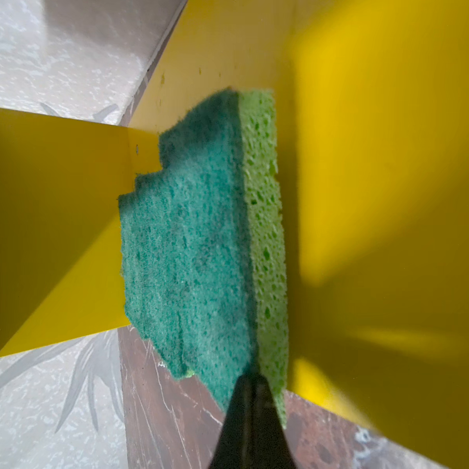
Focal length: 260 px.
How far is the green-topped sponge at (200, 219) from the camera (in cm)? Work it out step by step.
True size ≈ 11.6 cm
Opposite edges: (194, 108), (211, 392)
Size in the image = √((211 - 194)² + (392 - 108)²) = 285 px
Depth = focal length × true size / size in the image = 260 × 11.6 / 285 = 10.6 cm
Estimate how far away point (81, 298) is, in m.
0.254
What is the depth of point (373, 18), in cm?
7.2
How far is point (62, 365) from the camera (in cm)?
51.1
